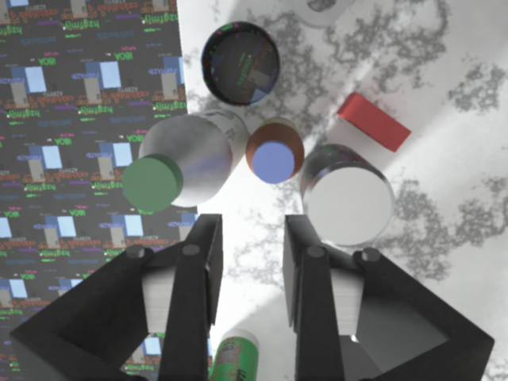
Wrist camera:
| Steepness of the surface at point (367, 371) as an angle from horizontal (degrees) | 0° |
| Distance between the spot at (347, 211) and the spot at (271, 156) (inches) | 3.3 inches |
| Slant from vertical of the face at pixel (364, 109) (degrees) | 90° |
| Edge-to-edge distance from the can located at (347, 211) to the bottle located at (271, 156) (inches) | 0.4 inches |
